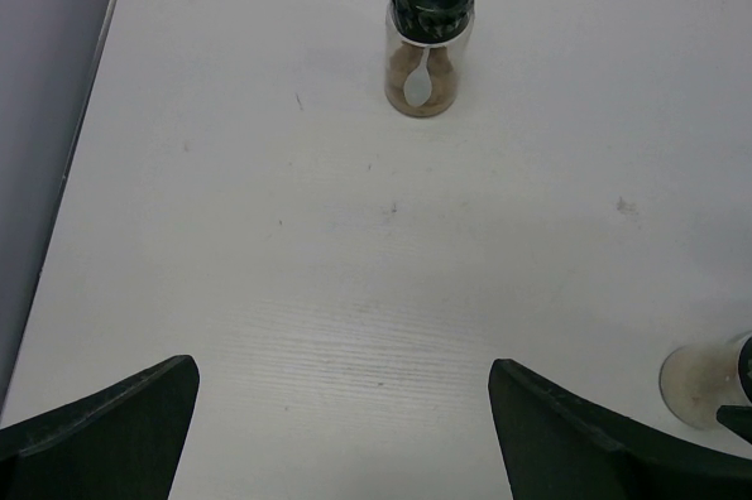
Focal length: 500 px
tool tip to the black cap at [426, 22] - 29 centimetres.
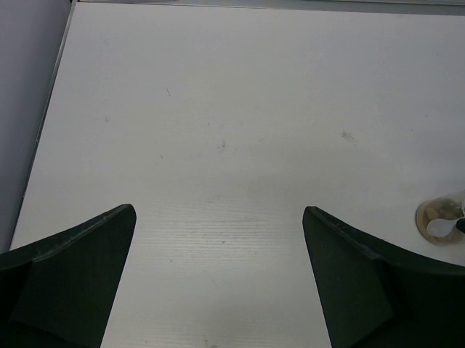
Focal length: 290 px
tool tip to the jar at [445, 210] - 40 centimetres.
